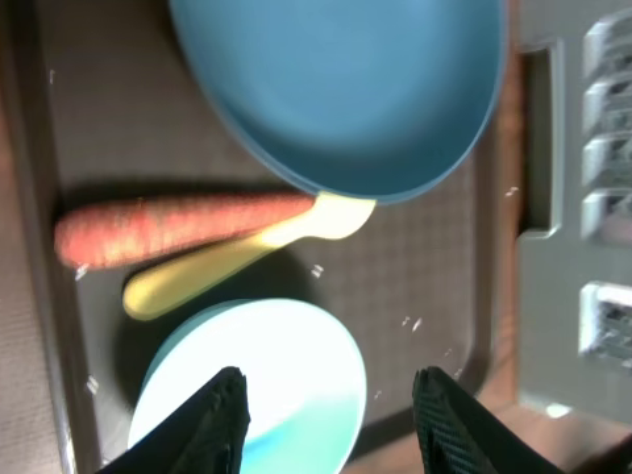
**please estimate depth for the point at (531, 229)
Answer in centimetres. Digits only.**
36.3

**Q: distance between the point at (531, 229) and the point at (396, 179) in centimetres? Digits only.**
18.6

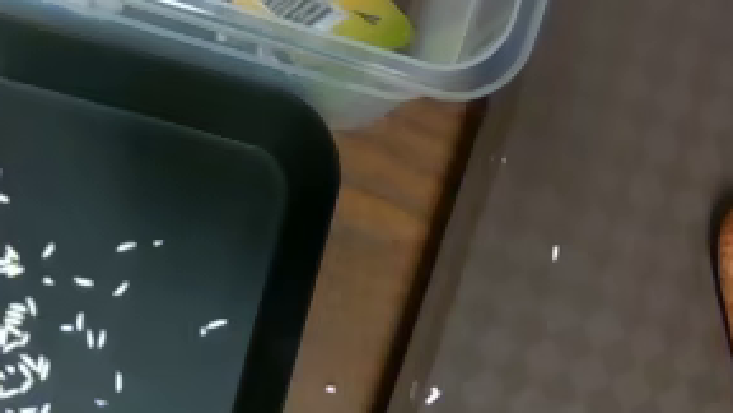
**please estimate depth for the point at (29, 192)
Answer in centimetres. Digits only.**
26.6

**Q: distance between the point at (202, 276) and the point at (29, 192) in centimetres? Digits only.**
6.5

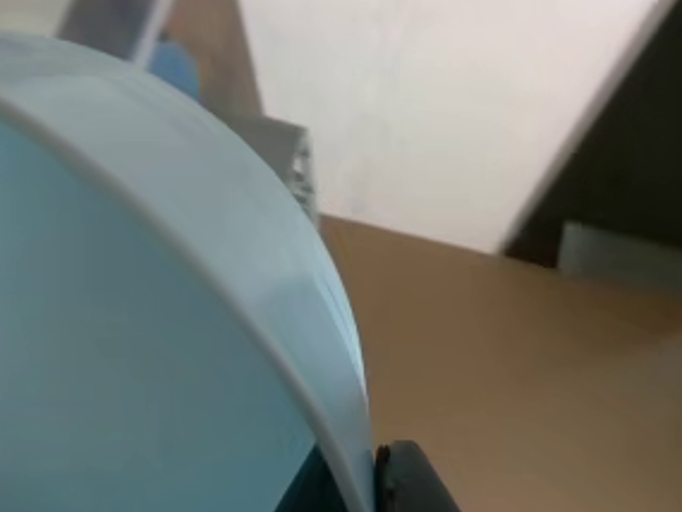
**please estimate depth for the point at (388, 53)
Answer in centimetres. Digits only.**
75.2

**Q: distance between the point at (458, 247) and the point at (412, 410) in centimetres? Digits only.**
26.9

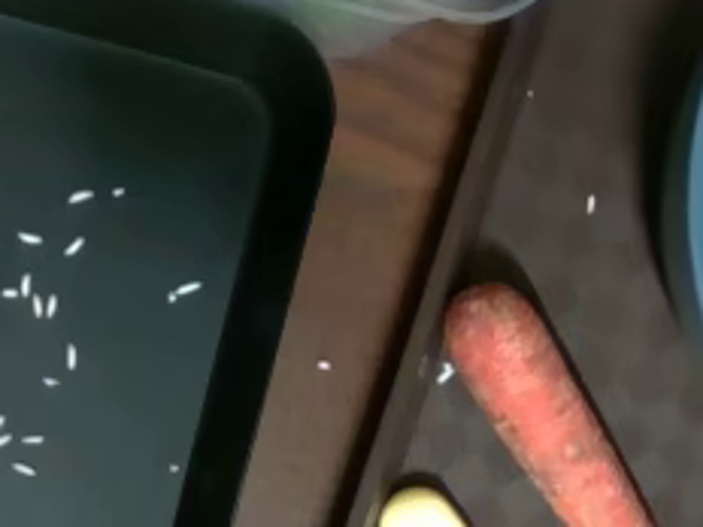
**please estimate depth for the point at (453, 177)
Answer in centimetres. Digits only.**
30.4

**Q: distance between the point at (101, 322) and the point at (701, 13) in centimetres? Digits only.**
20.6

